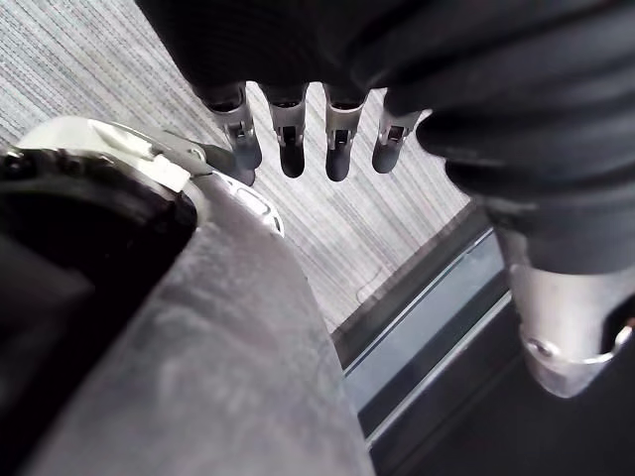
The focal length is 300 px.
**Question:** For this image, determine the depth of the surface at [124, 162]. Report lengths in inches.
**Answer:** 6.5 inches

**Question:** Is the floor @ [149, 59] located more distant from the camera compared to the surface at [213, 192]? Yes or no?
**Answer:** yes

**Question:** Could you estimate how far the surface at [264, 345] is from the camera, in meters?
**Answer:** 0.079 meters

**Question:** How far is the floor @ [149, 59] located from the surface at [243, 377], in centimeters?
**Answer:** 57.9 centimeters

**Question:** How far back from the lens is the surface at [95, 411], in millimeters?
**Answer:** 56 millimeters

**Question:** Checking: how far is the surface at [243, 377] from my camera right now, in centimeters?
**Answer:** 6.9 centimeters

